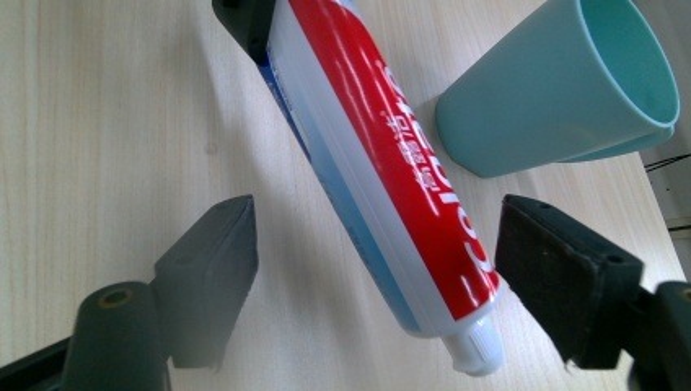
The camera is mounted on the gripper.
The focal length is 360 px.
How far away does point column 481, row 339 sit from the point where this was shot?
0.110 m.
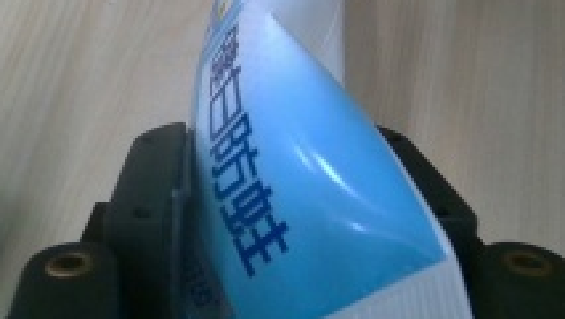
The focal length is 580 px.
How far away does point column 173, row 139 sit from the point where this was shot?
0.096 m.
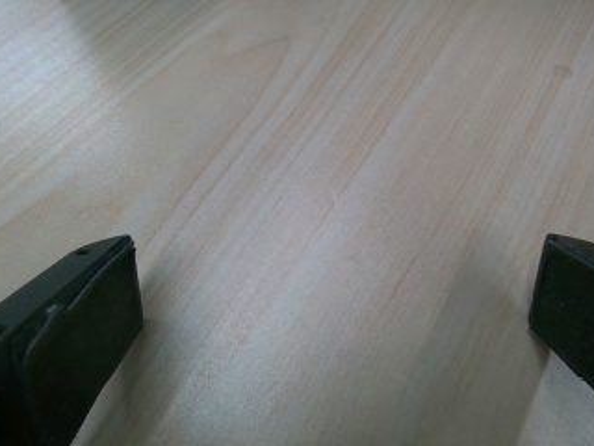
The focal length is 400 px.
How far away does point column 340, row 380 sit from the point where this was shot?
0.092 m.
